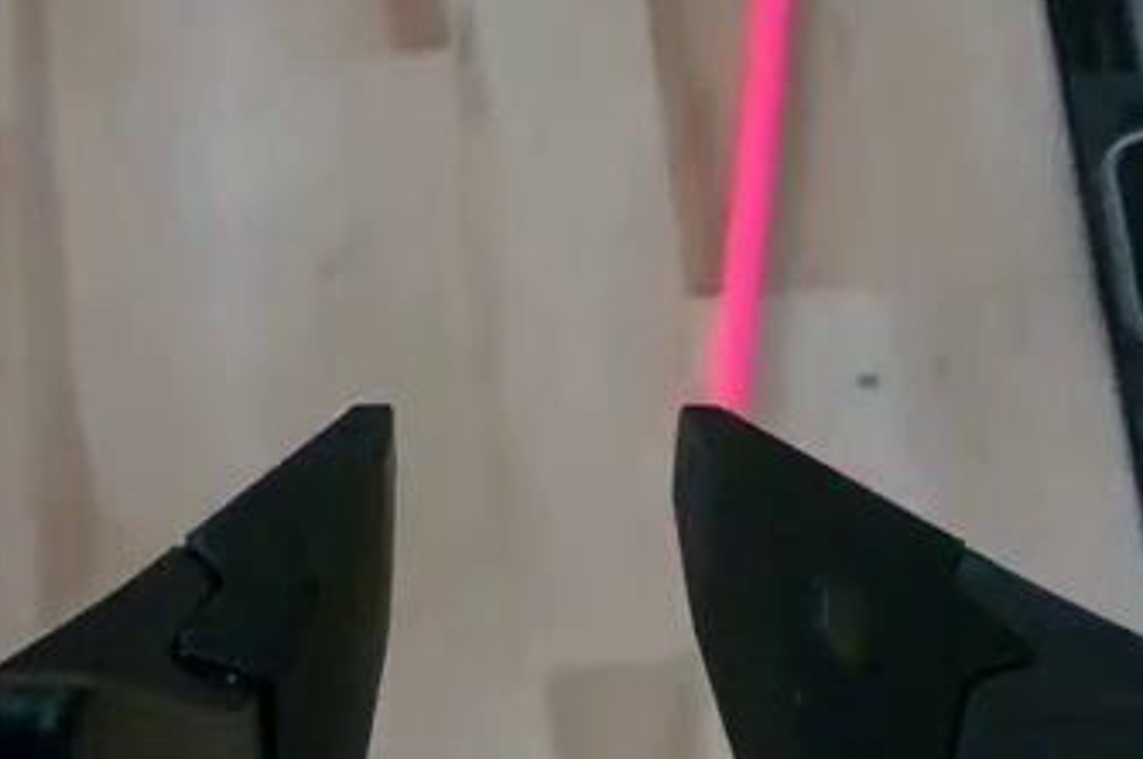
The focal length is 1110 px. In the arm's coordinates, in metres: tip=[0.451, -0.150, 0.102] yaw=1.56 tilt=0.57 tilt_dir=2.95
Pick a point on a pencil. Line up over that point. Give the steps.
Pencil: pixel (754, 90)
Spot straight below the gripper: (440, 485)
Gap right in the picture ≈ 0.067 m
Gap up in the picture ≈ 0.084 m
Picture right, in the arm's axes = (cos(yaw), sin(yaw)) = (cos(1.56), sin(1.56)) = (0.011, 1.000)
Picture up, in the arm's axes = (-sin(yaw), cos(yaw)) = (-1.000, 0.011)
Move = gap right * picture right + gap up * picture up = 0.067 * (0.011, 1.000) + 0.084 * (-1.000, 0.011) = (-0.083, 0.068) m
Target = tip + move = (0.451, -0.150) + (-0.083, 0.068) = (0.368, -0.082) m
Distance to move = sqrt((-0.083)^2 + 0.068^2) = 0.107 m
Lined up already (within 0.02 m)? 0.107 >= 0.02, so no
